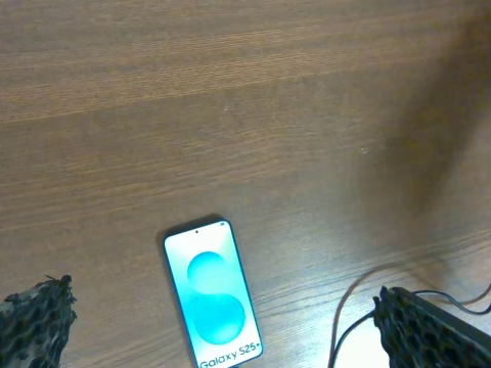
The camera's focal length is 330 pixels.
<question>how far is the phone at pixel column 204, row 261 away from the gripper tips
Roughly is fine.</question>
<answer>0.26m</answer>
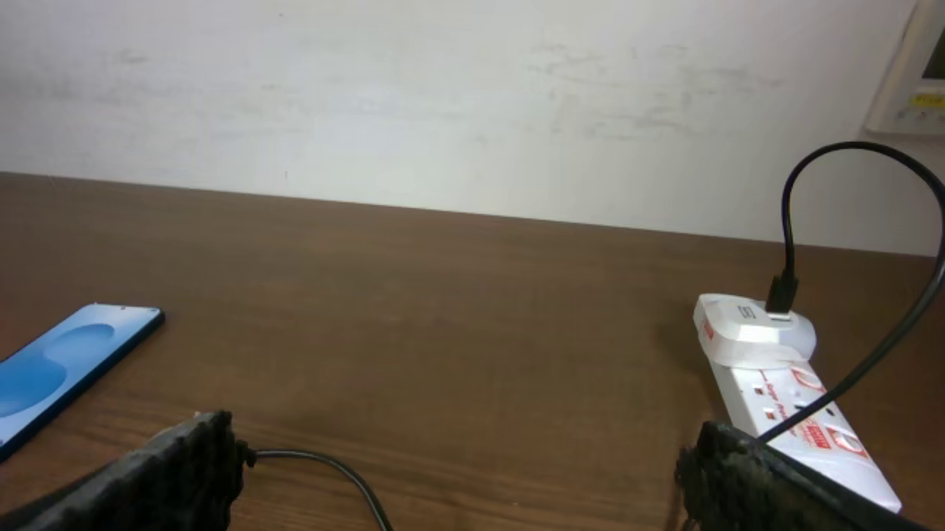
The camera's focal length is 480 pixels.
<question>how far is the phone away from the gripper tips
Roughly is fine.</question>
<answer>0.39m</answer>
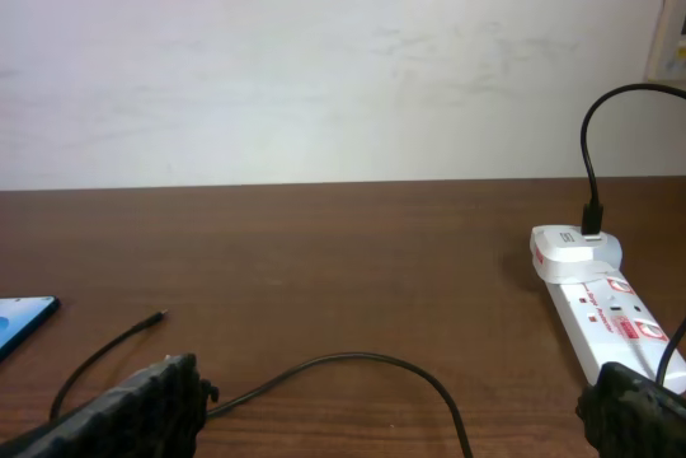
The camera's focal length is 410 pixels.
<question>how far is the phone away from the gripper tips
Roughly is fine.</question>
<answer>0.44m</answer>
